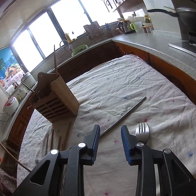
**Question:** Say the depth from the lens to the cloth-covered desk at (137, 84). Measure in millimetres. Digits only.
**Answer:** 278

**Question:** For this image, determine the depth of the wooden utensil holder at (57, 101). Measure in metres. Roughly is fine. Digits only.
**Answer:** 0.26

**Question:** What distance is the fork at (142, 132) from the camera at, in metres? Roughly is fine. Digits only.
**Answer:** 0.16

